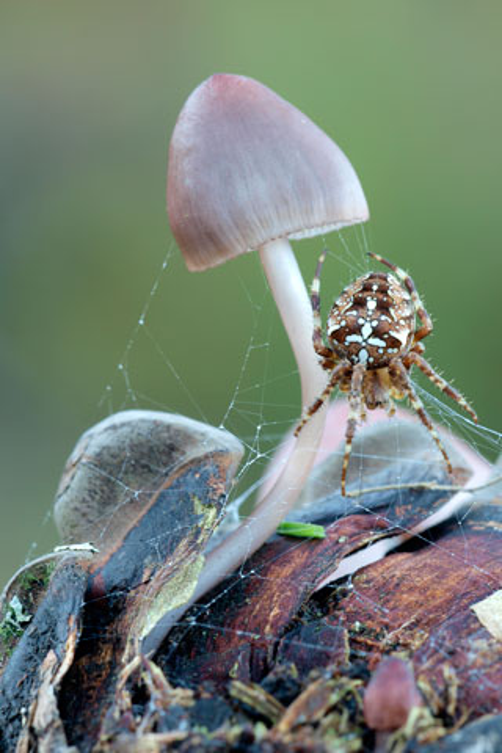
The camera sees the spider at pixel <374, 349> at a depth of 5.1 cm.
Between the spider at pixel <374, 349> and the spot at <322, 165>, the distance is 0.8 cm.
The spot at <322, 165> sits 4.9 cm from the camera.
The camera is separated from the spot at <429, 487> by 4.9 cm.
